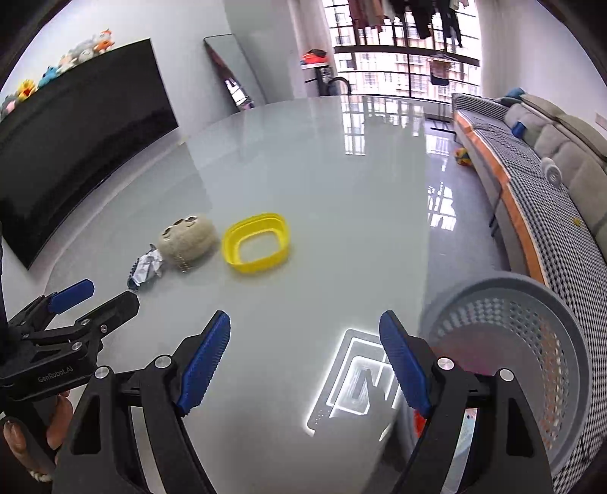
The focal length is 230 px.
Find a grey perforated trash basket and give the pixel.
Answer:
(531,342)

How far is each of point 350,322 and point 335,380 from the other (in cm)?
4.8

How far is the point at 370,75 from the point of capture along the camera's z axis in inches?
106.08

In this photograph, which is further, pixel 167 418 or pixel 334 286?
pixel 334 286

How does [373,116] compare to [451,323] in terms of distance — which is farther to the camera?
[373,116]

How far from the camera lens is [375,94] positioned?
9.478ft

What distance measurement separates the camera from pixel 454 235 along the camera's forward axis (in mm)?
1165

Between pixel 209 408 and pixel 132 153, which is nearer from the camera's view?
pixel 209 408

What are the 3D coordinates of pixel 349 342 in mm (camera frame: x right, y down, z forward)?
(34, 62, 166)

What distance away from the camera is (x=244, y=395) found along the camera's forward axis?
0.486 ft

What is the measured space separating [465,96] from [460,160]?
81.4cm

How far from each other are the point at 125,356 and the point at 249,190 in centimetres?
28.4

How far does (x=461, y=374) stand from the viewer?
62 millimetres

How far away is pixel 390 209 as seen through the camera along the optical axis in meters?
0.259

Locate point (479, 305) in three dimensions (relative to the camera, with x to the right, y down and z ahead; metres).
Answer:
(0.212, 0.056, 0.221)

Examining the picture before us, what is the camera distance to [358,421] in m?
0.125

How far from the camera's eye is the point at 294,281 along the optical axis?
212 mm

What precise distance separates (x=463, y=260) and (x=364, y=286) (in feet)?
3.798
